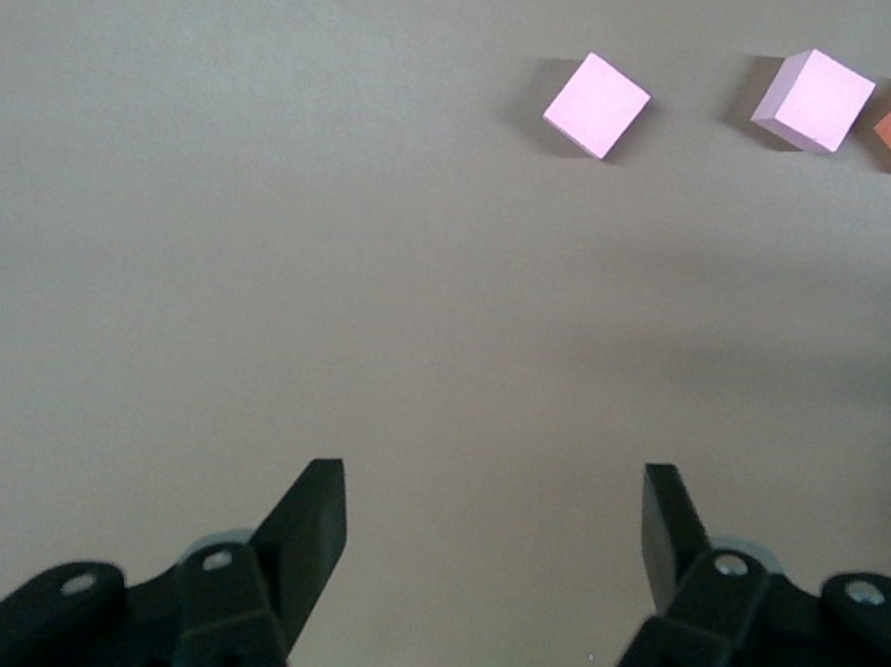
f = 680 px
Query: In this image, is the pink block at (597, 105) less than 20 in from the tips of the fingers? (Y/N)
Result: Y
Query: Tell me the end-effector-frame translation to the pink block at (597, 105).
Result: 2.3 in to the right, 5.9 in up and 15.4 in forward
